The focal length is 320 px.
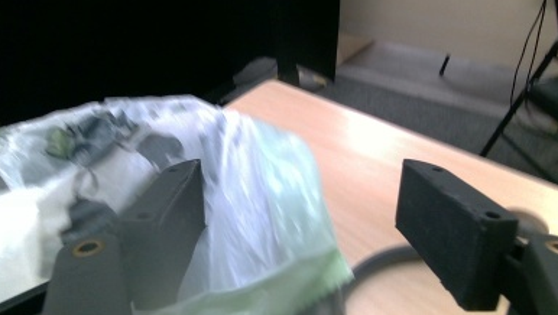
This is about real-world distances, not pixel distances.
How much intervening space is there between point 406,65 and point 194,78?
4.231 ft

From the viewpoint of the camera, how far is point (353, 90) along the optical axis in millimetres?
1859

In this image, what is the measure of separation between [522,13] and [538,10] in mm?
47

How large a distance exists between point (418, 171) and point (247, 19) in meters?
1.853

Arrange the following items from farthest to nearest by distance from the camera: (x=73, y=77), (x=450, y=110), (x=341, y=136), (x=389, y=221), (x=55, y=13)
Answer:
(x=450, y=110) → (x=73, y=77) → (x=55, y=13) → (x=341, y=136) → (x=389, y=221)

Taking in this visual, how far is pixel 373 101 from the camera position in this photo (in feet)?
5.730

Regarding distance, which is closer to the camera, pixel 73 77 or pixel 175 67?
pixel 73 77

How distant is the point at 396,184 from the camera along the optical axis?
468 millimetres

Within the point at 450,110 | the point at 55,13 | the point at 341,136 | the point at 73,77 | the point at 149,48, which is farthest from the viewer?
the point at 450,110

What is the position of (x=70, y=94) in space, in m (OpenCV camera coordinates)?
(-0.842, -0.254, 1.242)

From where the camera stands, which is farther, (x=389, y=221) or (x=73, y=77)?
(x=73, y=77)

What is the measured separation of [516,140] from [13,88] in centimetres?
200.5

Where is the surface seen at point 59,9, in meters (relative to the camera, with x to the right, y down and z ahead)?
(-0.775, -0.525, 1.090)

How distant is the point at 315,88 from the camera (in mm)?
1943

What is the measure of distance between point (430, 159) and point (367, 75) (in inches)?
62.27

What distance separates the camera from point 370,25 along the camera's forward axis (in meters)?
1.708

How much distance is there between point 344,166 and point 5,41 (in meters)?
1.200

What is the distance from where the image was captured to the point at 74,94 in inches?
49.38

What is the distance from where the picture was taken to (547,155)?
1.295 m

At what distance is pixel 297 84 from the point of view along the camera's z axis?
6.429ft

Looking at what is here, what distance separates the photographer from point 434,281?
35.7cm

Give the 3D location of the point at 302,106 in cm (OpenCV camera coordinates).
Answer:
(4.9, -10.7, 65.6)

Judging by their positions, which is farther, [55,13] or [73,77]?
[73,77]
